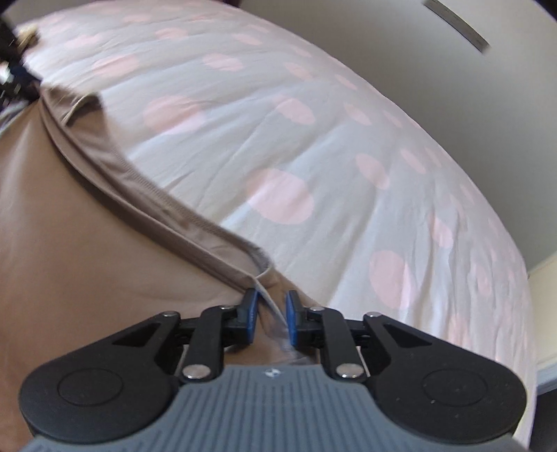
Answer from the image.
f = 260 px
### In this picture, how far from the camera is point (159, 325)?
About 8.0 centimetres.

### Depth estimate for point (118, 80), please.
I'd estimate 24.1 centimetres.

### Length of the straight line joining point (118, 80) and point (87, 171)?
The distance is about 16.4 centimetres.

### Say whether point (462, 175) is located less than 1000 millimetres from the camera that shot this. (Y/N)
Y

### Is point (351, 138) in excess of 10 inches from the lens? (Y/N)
Y

